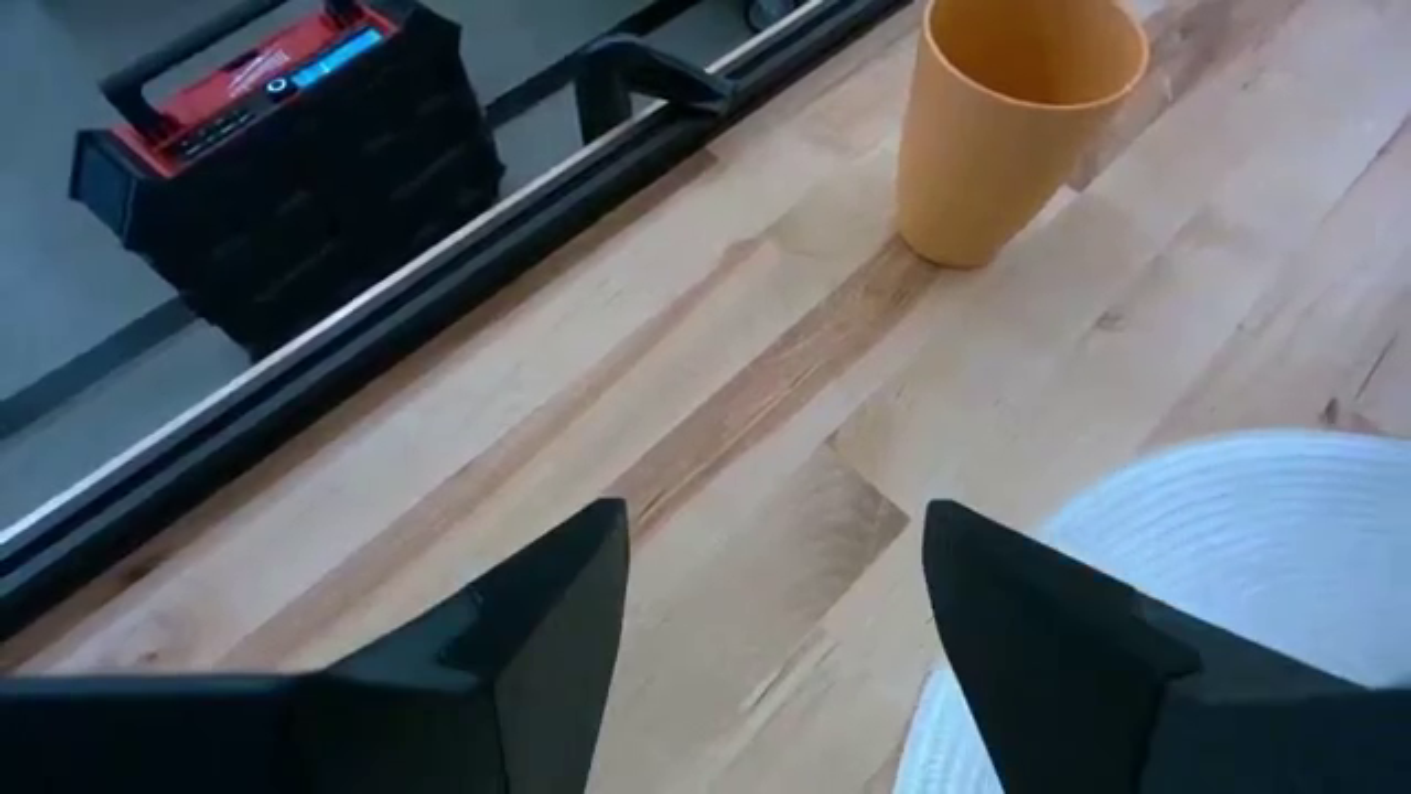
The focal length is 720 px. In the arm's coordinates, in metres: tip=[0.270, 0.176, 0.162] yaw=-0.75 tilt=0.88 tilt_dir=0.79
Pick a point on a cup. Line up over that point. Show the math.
Cup: pixel (1019, 111)
Where the gripper would land: (728, 694)
Gap right in the picture ≈ 0.105 m
Gap up in the picture ≈ 0.185 m
Picture right, in the arm's axes = (cos(yaw), sin(yaw)) = (cos(-0.75), sin(-0.75)) = (0.732, -0.682)
Picture up, in the arm's axes = (-sin(yaw), cos(yaw)) = (0.682, 0.732)
Move = gap right × picture right + gap up × picture up = 0.105 × (0.732, -0.682) + 0.185 × (0.682, 0.732) = (0.203, 0.064) m
New position = tip + move = (0.270, 0.176) + (0.203, 0.064) = (0.473, 0.240) m
Distance to move = √(0.203² + 0.064²) = 0.213 m
Lined up already (within 0.02 m)? 0.213 ≥ 0.02, so no
